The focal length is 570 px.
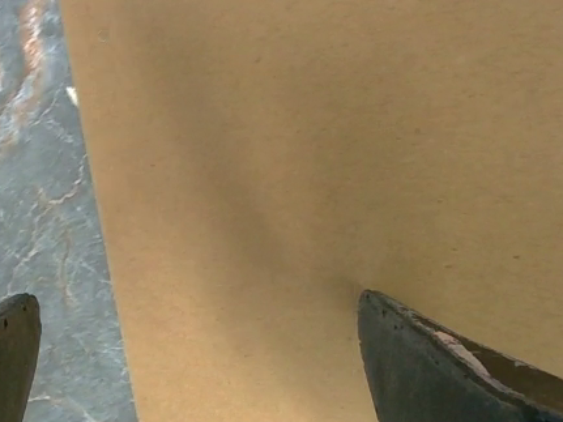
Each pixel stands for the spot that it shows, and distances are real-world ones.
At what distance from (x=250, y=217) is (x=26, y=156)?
3.21 inches

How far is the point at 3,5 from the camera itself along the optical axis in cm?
16.8

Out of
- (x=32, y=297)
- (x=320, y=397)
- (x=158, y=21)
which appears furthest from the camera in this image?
(x=320, y=397)

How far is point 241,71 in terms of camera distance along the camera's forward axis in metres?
0.15

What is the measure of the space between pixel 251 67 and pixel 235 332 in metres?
0.09

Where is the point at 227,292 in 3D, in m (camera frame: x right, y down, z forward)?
(-0.018, 0.026, 0.179)

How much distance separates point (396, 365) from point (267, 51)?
0.268ft

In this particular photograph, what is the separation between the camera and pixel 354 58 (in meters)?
0.14

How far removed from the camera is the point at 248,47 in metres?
0.15

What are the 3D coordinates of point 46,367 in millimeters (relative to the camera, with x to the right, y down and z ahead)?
(-90, 60, 204)

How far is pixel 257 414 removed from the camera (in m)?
0.19

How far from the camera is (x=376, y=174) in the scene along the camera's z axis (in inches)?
5.77

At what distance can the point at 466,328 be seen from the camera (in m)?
0.17

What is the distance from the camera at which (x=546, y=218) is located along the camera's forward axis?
155 millimetres

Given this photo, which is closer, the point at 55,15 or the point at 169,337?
the point at 55,15

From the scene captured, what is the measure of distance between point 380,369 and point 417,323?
0.02 m

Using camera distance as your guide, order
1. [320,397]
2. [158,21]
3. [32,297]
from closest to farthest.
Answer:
1. [32,297]
2. [158,21]
3. [320,397]

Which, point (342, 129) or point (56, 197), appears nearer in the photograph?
point (342, 129)

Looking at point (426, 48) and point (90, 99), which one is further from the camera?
point (90, 99)

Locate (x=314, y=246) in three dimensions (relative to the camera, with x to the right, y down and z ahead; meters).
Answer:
(0.008, 0.010, 0.156)

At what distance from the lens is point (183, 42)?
0.16 m

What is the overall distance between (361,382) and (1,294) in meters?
0.13
